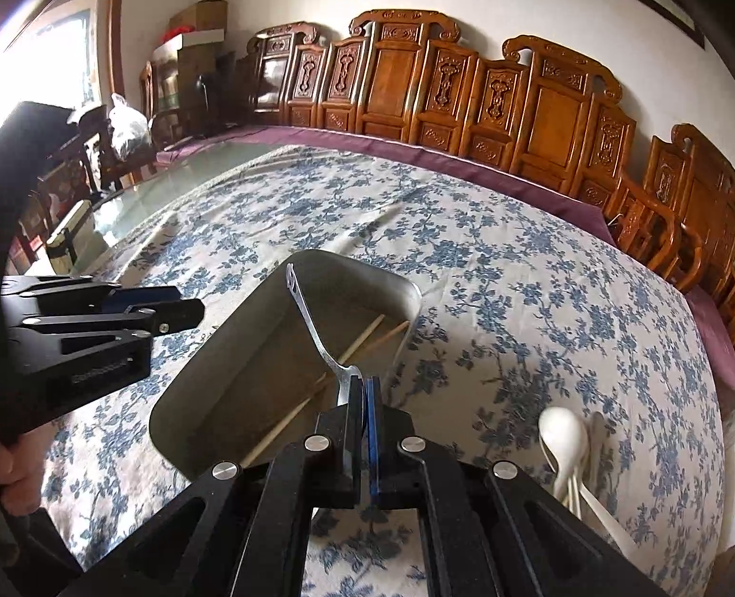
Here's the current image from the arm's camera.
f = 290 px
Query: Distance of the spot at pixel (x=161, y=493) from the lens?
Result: 14.0 cm
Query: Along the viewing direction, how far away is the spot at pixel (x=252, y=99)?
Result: 133.9 cm
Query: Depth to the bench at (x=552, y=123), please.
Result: 81.9 cm
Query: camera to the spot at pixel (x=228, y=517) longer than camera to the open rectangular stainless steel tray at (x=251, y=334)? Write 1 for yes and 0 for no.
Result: 0
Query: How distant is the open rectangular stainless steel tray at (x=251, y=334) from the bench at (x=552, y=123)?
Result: 123.6 cm
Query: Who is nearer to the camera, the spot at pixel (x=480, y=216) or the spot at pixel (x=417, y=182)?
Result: the spot at pixel (x=480, y=216)
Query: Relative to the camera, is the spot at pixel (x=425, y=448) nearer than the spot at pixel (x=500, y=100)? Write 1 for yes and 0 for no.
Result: 1
